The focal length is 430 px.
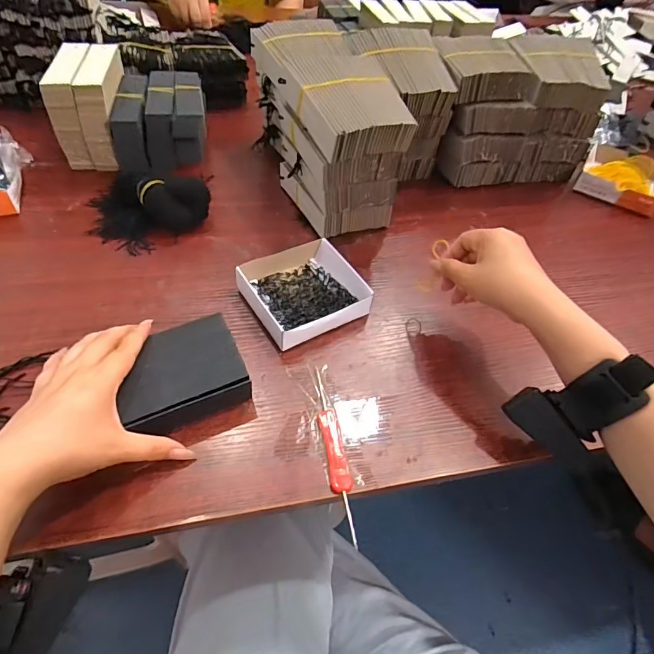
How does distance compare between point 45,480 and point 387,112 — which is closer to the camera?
point 45,480

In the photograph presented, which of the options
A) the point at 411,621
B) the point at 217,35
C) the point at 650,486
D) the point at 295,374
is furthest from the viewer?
the point at 217,35

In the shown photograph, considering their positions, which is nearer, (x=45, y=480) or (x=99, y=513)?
(x=45, y=480)

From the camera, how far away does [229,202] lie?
544 mm

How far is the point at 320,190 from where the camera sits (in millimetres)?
462

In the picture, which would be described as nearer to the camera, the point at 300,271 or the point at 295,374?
the point at 295,374

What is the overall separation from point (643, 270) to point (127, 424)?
0.594m

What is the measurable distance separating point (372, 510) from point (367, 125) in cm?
83.1

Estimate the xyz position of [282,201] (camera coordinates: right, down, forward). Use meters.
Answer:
(-0.057, -0.163, 0.554)

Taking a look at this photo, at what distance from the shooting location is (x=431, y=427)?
35.5 centimetres

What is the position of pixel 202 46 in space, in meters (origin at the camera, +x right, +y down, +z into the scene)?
(-0.202, -0.454, 0.689)

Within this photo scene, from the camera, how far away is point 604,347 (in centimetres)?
29.1

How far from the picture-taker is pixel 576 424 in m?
0.305

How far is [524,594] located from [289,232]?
36.71 inches

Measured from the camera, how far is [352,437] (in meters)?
0.343

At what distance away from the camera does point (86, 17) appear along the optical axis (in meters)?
0.584

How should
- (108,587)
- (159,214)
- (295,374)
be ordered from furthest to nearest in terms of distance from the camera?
(108,587), (159,214), (295,374)

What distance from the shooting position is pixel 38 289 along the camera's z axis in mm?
412

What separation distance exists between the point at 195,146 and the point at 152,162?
0.061 metres

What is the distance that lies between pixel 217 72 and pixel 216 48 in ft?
0.190

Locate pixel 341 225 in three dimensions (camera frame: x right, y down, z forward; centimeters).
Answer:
(1.7, -11.9, 49.9)

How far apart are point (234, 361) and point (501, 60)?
1.650ft

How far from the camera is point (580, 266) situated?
526 millimetres
